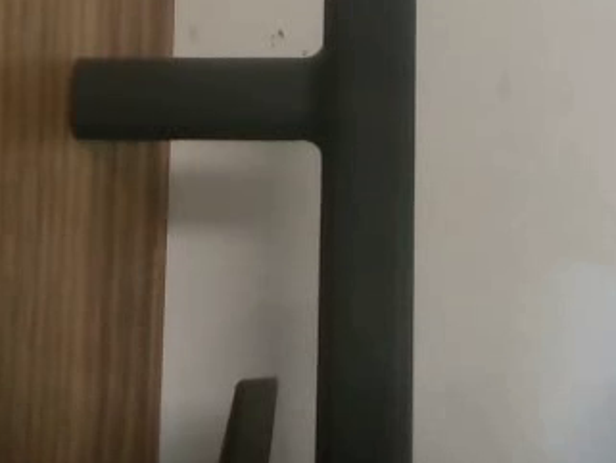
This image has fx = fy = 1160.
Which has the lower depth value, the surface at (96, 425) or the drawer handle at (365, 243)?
drawer handle at (365, 243)
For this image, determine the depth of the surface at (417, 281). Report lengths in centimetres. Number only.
24.7
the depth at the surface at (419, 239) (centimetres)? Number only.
24.8
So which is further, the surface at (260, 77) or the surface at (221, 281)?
surface at (221, 281)
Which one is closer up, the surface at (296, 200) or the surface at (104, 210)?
surface at (104, 210)
